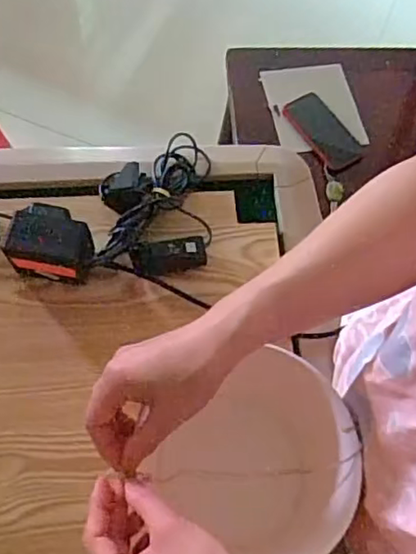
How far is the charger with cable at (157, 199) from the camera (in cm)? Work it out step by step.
Edge pixels: (180, 132), (172, 293)
True size across the line of sight: about 17.6 cm
Size in the image = sqrt((180 - 172)^2 + (293 - 132)^2) = 161 px
Focal length: about 600 px
Depth = focal length * true size / size in the image = 600 * 17.6 / 161 = 65.6 cm
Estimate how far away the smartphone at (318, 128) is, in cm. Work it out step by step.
Edge pixels: (291, 100), (354, 165)
True size across the line of sight: about 16.6 cm
Size in the image = sqrt((354 - 291)^2 + (165 - 100)^2) = 91 px
Depth = focal length * true size / size in the image = 600 * 16.6 / 91 = 109.5 cm
